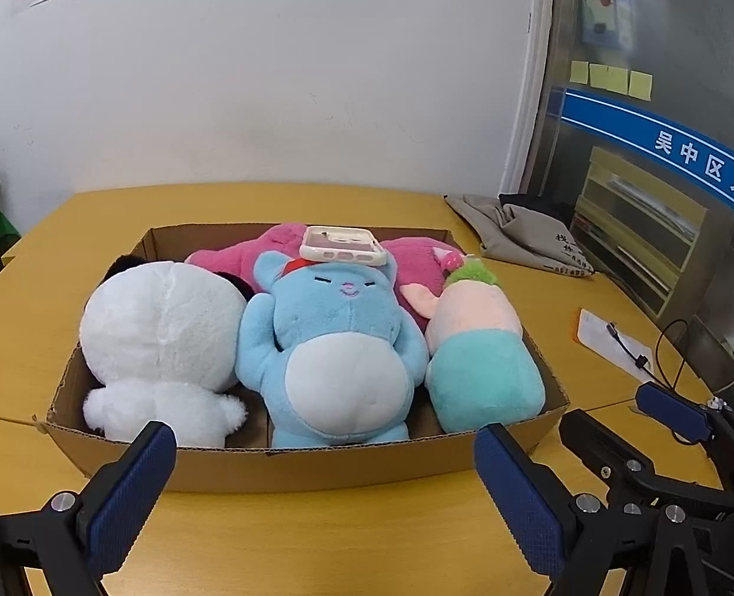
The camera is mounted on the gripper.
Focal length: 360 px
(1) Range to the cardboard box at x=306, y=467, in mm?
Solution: It's about 225 millimetres away.
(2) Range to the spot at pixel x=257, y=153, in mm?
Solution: About 853 millimetres.
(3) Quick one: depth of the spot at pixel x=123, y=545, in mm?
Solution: That's 58 millimetres.
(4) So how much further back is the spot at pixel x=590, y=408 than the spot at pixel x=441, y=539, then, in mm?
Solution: 149 millimetres, approximately.
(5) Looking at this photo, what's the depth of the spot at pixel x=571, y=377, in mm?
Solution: Depth: 437 millimetres.
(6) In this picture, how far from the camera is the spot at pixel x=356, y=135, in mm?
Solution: Close to 883 millimetres.
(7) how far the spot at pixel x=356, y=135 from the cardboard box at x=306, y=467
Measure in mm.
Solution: Around 852 millimetres.
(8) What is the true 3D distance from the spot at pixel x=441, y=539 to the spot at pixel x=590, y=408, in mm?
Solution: Straight line: 279 millimetres.
